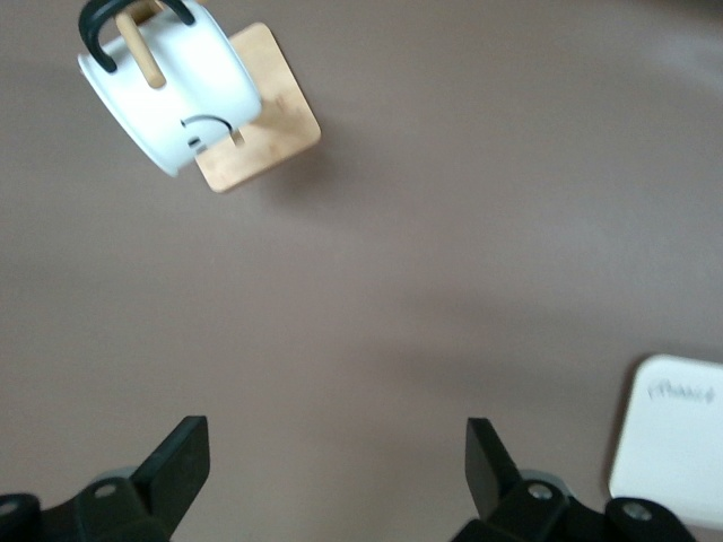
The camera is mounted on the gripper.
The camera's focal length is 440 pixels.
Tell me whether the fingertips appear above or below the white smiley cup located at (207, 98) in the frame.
below
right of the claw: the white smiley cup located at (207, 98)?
no
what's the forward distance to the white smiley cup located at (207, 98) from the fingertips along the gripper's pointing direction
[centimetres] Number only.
14
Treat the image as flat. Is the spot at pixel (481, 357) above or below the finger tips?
above
